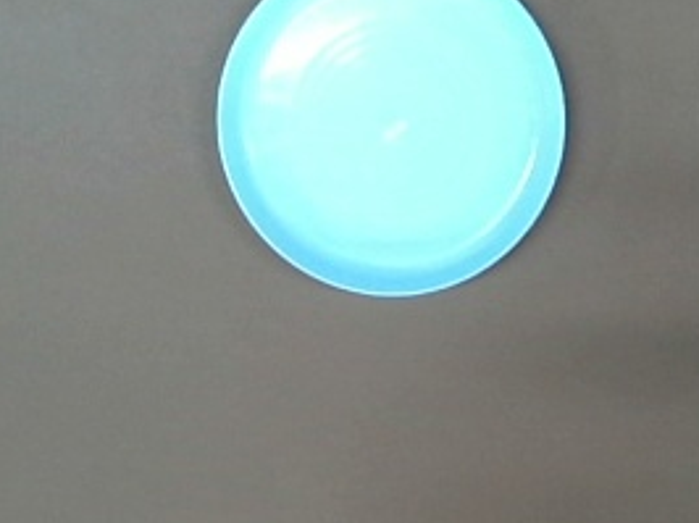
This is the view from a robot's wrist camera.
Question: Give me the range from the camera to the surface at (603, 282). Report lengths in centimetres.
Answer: I'd estimate 56.4 cm.

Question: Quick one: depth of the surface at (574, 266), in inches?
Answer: About 22.2 in.

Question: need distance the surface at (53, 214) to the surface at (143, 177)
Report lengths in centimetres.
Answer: I'd say 5.5 cm.

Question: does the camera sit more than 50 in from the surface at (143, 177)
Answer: Nope

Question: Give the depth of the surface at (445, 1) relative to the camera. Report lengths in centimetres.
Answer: It's 54.0 cm away.

